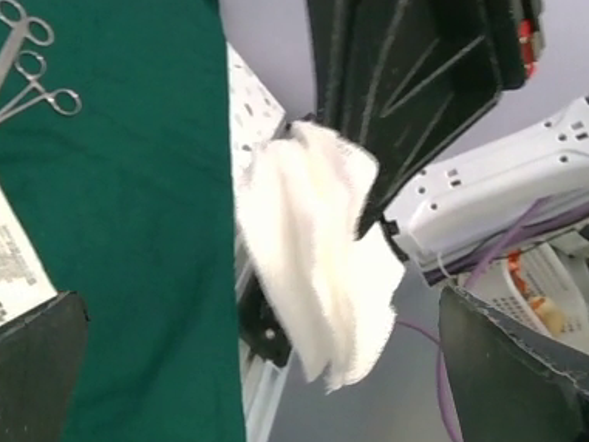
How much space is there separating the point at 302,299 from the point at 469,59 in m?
0.103

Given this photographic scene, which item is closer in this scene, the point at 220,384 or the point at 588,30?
the point at 220,384

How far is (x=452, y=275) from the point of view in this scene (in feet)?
2.894

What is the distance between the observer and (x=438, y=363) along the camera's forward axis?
2.655 feet

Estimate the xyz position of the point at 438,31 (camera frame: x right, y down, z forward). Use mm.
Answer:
(48, -63, 197)

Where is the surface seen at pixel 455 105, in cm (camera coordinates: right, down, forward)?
(5.5, -3.9, 20.3)

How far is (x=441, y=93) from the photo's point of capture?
0.201 m

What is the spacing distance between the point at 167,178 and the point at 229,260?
0.320 feet

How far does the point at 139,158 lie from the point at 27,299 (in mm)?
184

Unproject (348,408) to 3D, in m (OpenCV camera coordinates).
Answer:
(0.056, 0.192, 0.626)

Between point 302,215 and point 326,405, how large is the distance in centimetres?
49.3

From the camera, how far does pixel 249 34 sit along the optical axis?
2.620 ft

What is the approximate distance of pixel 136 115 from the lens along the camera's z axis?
0.565 metres

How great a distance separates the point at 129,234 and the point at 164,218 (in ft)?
0.149

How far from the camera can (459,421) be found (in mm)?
134

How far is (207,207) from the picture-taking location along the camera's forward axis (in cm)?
58.8

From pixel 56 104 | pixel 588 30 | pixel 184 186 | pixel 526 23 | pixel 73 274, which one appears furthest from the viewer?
pixel 588 30

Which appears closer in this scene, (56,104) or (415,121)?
(415,121)

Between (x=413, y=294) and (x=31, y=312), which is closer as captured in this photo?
(x=31, y=312)

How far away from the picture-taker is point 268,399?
542mm

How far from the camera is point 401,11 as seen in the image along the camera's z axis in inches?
6.65

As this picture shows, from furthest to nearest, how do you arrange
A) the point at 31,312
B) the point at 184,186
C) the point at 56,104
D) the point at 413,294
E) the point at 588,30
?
1. the point at 413,294
2. the point at 588,30
3. the point at 184,186
4. the point at 56,104
5. the point at 31,312

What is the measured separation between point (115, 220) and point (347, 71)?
1.171ft
